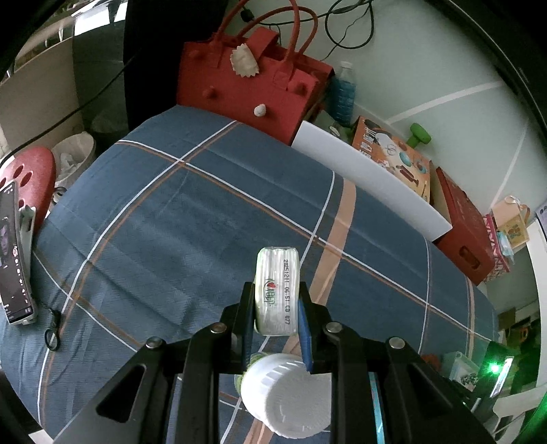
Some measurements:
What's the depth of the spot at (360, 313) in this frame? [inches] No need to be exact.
9 in
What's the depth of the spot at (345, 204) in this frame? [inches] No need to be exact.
12 in
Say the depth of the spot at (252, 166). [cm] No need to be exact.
29 cm
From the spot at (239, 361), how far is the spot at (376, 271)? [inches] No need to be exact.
10 in
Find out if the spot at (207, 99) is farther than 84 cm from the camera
No
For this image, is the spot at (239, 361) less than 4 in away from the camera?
Yes
